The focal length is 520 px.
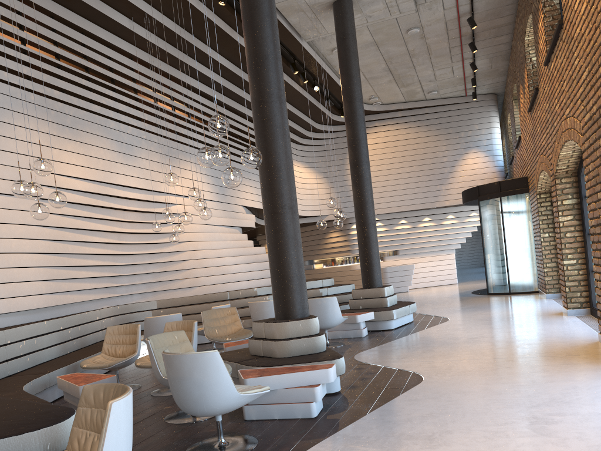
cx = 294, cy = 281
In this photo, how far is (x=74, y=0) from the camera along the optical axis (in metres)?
7.46

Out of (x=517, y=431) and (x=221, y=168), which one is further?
(x=221, y=168)

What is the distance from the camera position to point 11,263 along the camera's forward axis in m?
6.30

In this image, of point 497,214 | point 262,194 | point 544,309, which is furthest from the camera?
point 497,214

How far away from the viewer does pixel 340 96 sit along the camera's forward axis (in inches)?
581

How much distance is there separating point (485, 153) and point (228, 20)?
34.1 feet

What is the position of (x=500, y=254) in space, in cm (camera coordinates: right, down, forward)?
(507, -66, 1274)

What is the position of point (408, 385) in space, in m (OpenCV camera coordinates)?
(1.10, 1.00, 4.99)

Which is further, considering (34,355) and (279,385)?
(34,355)

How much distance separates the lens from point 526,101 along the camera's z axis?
11.0m

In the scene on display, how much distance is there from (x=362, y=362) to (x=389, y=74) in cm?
1026

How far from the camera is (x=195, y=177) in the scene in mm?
10619

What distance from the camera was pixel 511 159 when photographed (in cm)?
1607

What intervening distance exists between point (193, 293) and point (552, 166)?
6765 millimetres

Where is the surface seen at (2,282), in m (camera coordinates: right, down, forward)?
(-3.47, 0.01, 6.15)

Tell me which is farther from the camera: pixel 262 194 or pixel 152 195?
pixel 152 195

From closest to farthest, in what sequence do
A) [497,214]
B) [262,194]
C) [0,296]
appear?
1. [262,194]
2. [0,296]
3. [497,214]

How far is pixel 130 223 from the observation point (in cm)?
901

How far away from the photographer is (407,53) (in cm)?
1265

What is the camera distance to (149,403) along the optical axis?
17.9ft

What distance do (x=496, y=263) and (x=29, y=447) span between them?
1207 centimetres

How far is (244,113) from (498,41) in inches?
253

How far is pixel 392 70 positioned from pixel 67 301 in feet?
34.1
